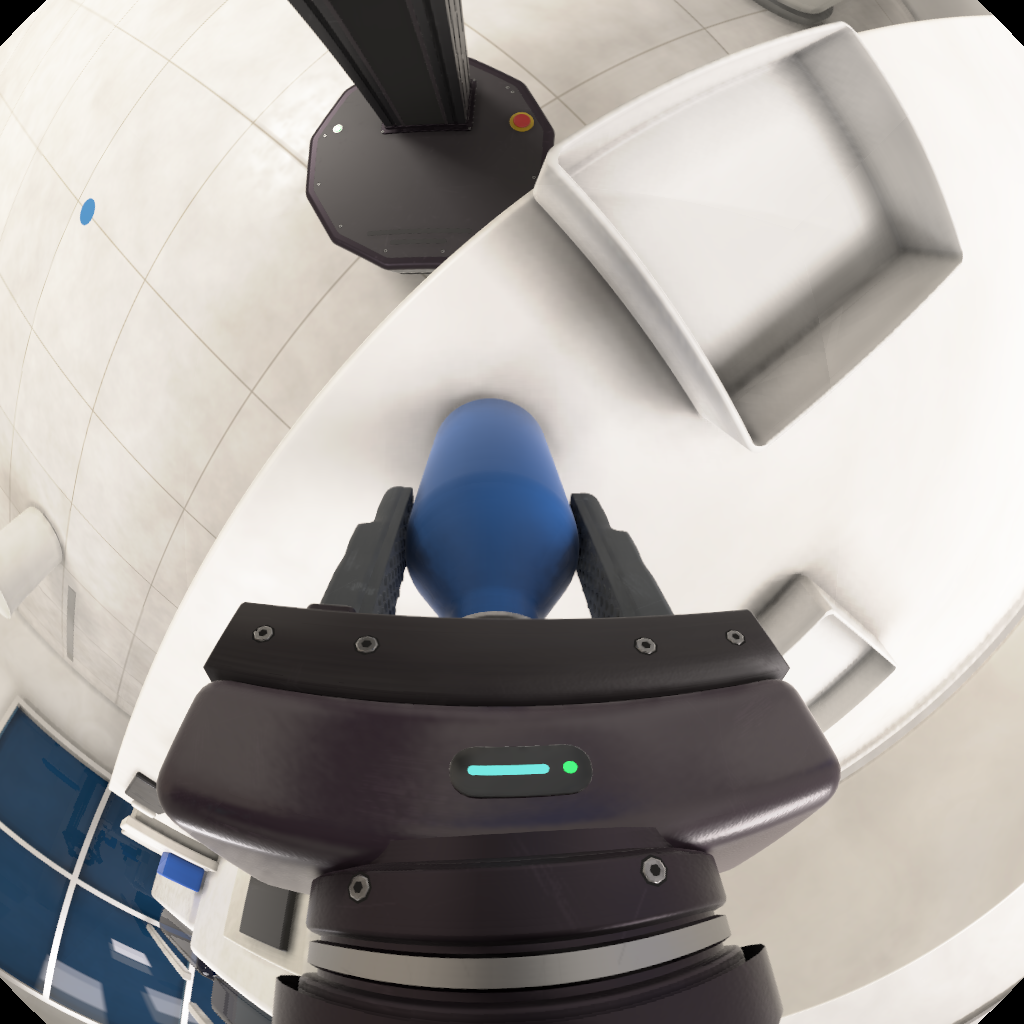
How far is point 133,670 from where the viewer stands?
1.77m

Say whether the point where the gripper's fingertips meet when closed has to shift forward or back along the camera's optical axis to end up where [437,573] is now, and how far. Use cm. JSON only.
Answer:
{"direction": "back", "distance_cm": 4.5}

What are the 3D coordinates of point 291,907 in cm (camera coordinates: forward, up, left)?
(51.4, -85.1, 47.5)

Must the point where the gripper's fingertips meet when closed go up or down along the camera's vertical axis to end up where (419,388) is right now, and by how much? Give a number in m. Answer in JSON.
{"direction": "up", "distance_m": 0.066}

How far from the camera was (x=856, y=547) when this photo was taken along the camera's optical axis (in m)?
0.28

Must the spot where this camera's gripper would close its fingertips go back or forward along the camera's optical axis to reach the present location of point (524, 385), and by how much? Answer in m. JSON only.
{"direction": "forward", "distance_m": 0.050}

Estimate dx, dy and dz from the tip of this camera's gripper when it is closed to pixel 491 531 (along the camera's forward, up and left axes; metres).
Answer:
(-0.046, -0.005, -0.002)

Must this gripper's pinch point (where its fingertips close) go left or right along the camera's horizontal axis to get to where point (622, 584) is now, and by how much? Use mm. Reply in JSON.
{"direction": "right", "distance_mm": 38}

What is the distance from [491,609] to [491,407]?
0.12m

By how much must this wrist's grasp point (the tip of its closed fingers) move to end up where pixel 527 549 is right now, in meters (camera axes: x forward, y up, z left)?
(-0.045, -0.011, -0.013)

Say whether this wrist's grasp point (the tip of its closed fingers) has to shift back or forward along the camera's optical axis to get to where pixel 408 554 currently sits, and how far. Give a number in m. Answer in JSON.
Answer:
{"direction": "back", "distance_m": 0.030}

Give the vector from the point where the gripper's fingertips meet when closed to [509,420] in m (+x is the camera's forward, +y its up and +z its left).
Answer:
(0.018, 0.040, -0.007)

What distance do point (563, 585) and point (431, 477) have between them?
0.06 m

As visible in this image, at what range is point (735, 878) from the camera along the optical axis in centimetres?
57.1

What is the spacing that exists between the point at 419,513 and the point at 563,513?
46 millimetres

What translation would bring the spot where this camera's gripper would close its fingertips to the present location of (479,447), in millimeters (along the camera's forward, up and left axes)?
(-14, 23, 4)

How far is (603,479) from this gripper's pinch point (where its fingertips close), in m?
0.10

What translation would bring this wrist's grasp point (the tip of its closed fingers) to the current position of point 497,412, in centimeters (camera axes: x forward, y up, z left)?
(2.5, 4.6, -0.1)

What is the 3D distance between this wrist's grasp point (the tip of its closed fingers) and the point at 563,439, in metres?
0.09

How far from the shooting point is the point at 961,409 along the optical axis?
216 mm
